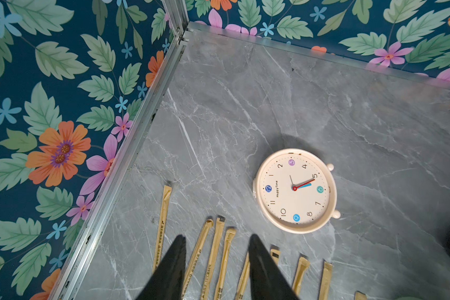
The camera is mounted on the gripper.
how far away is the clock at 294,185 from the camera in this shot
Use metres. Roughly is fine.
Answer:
The clock at 294,185 sits about 0.29 m away.
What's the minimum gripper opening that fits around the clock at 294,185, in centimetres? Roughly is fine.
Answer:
I'd put it at 13 cm.
